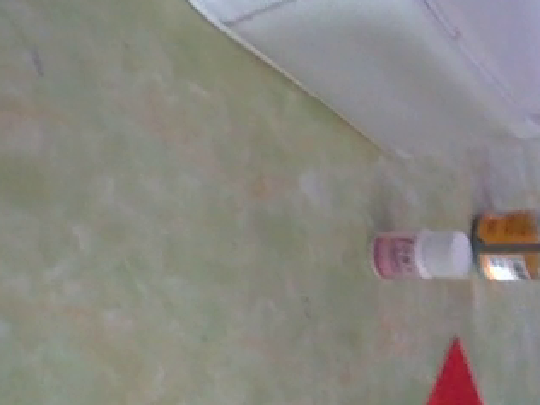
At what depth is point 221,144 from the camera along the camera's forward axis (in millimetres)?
312

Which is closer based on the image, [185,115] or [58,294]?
[58,294]

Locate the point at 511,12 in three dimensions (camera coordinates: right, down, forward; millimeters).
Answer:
(120, -95, 350)

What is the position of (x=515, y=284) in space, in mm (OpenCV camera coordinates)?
(209, 70, 607)

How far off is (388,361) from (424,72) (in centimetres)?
18.4

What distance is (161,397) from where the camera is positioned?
0.271 meters

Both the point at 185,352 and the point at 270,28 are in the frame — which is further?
the point at 270,28

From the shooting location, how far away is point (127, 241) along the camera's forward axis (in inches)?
10.34

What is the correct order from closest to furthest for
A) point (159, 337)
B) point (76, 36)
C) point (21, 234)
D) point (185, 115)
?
point (21, 234)
point (76, 36)
point (159, 337)
point (185, 115)

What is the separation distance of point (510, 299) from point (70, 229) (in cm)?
45.1

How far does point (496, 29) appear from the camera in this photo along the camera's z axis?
13.13 inches

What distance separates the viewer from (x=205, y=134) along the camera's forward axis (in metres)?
0.305

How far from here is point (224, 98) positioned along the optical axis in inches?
12.47

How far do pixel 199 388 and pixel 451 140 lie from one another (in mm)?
210

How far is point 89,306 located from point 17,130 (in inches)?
2.76

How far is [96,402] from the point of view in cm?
24.5

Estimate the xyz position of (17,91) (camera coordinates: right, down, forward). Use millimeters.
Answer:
(-89, -39, 227)

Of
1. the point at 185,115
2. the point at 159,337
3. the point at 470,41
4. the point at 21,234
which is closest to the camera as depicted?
the point at 21,234

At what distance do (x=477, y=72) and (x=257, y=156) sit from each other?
0.111 metres

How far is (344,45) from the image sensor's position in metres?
0.315

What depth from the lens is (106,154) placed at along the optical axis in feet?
0.844

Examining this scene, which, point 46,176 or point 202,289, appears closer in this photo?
point 46,176

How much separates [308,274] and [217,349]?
0.260ft
